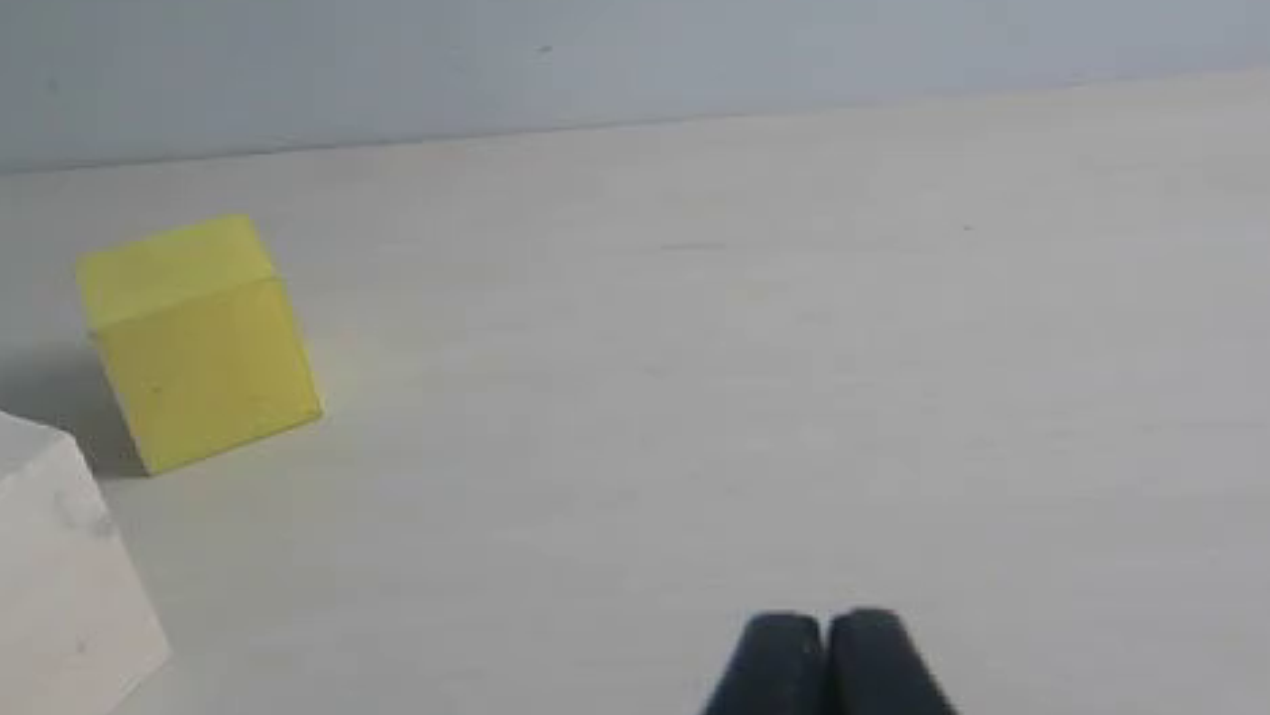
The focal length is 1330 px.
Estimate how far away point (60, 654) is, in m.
0.359
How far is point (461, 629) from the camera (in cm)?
39.0
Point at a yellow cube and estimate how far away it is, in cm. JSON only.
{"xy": [201, 342], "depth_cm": 45.3}
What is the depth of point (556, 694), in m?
0.367
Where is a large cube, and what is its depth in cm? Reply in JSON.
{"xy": [28, 594], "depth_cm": 34.6}
